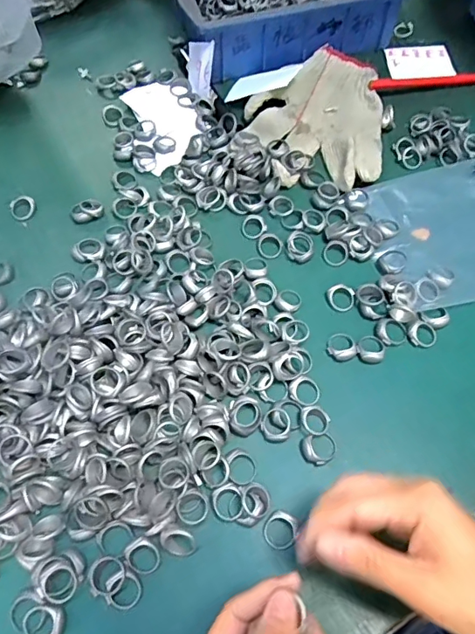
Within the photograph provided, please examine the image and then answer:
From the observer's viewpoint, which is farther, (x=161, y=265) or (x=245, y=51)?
(x=245, y=51)

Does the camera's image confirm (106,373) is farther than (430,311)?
No

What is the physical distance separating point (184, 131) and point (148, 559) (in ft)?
1.312

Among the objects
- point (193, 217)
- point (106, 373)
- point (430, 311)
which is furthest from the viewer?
point (193, 217)

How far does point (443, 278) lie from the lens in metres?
0.423

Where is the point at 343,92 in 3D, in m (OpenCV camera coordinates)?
(0.115, -0.245, 0.540)

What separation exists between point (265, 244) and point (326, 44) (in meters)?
0.277

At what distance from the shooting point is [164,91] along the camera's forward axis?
1.795ft

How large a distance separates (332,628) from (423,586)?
18.1 cm

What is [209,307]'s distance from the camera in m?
0.404

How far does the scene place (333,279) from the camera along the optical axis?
42.8 centimetres

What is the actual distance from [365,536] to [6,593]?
0.227 m

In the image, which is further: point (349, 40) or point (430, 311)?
point (349, 40)

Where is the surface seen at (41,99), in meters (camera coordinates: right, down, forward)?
(-0.216, -0.239, 0.547)

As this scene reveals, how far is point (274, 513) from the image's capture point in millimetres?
332

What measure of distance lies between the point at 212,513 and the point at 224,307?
0.515ft

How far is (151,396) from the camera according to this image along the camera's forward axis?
0.352 m

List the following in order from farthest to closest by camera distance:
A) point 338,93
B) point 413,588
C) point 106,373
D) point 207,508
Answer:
point 338,93
point 106,373
point 207,508
point 413,588

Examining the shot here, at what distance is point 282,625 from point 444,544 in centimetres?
8.9

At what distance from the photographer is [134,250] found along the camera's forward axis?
431 millimetres

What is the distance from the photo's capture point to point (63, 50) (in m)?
0.586

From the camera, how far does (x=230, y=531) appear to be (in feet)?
1.077

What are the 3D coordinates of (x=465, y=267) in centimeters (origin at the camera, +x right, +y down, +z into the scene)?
(19.8, -4.3, 43.0)
